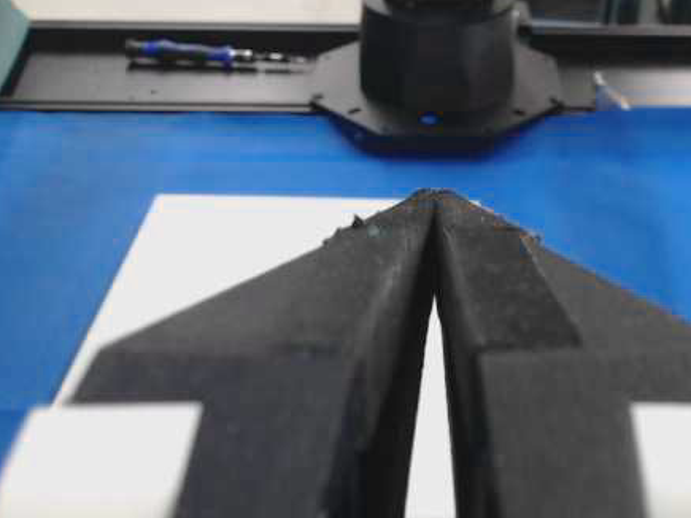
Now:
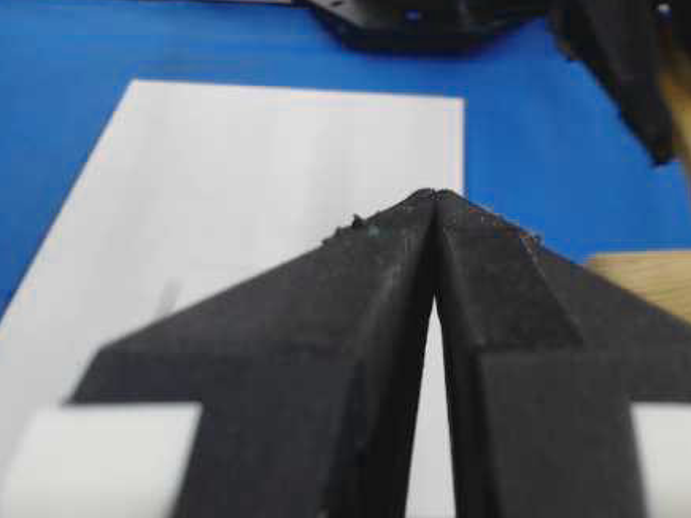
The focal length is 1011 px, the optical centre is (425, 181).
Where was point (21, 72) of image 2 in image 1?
[50, 190]
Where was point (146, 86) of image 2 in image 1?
[171, 201]
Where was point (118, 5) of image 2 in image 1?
[143, 120]
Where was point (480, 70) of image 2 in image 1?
[495, 171]
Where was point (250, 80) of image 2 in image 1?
[271, 190]
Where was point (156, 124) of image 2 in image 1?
[181, 238]
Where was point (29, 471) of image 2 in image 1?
on the gripper
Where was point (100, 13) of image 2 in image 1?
[126, 128]
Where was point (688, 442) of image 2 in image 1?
on the gripper
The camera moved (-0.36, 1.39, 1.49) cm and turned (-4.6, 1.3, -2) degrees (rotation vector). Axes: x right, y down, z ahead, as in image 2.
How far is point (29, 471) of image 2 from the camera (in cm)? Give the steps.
Match in image 1: it moves with the camera, so can't triangulate
Depth by eye ~ 6.9 cm
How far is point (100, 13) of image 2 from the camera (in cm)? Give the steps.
Match in image 1: (126, 128)
Lens distortion: small
Without the rotation = (126, 128) rotated by (4.6, -1.3, 2) degrees = (102, 34)
Parallax in y = 34 - 13 = 21 px
Pixels from centre = 34 - 181 = -147 px
Depth = (focal length * move down - pixels from centre * move ahead) / parallax = (1011 * 1.39 - (-147) * 1.49) / 21 = (1405.29 - (-219.03)) / 21 = 1624.32 / 21 = 77.3 cm
